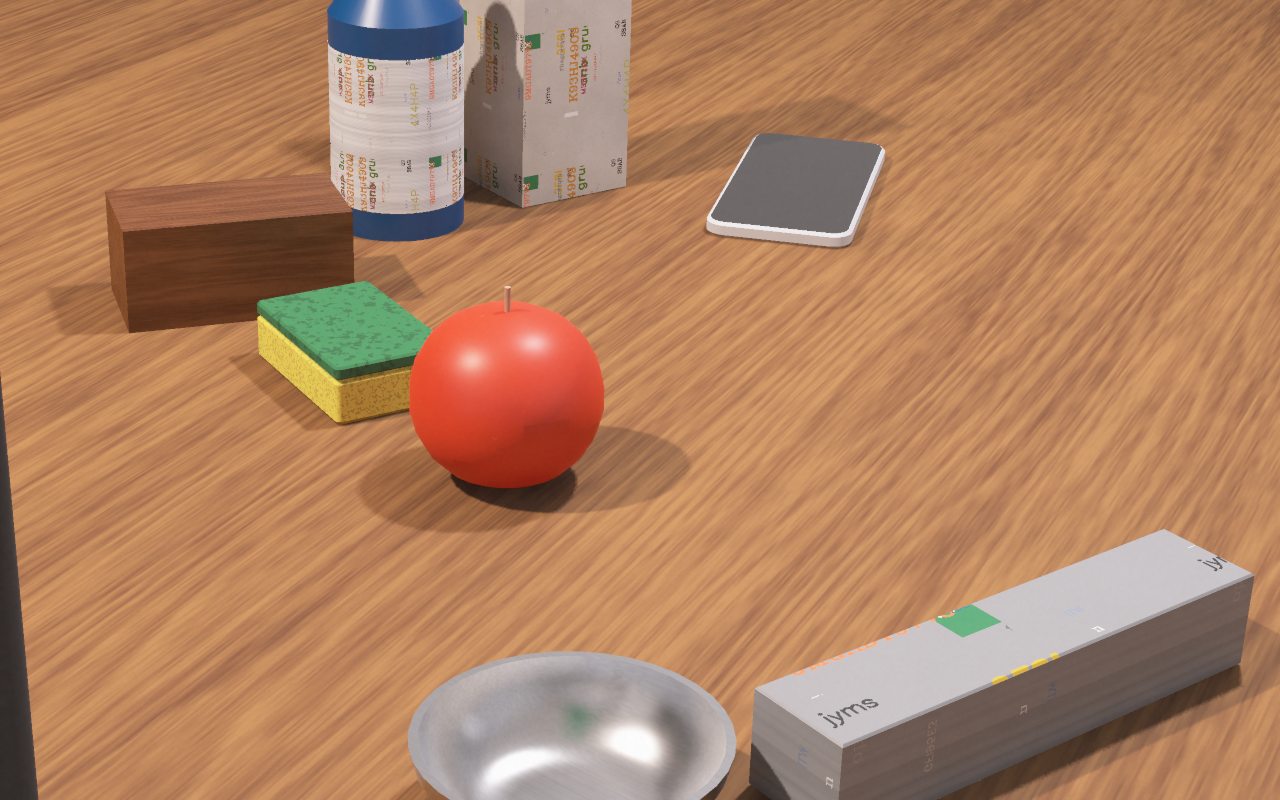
Question: The block at (224, 248) closer than the box at (1001, 676)?
Answer: no

Question: Calculate the distance from the box at (1001, 676) to the sponge at (343, 348). No need to be exact.
Answer: I'd say 36 centimetres.

Question: Measured from the camera, is the phone at (798, 191) farther than the sponge at (343, 348)?
Answer: yes

Question: Is the spot at pixel (117, 205) farther from the camera than the spot at pixel (128, 486), or is it the other way around?
Answer: The spot at pixel (117, 205) is the more distant one.

Question: Where along the depth axis is the spot at pixel (769, 142), counting from the camera? No need to be exact.
Answer: 132 centimetres or so.

Question: Answer this for the image: the spot at pixel (0, 521) closer to the camera than the spot at pixel (390, 33)?
Answer: yes

Question: Need to know the nearer one: the spot at pixel (2, 798) or the spot at pixel (196, 697).
Answer: Pretty sure it's the spot at pixel (2, 798).

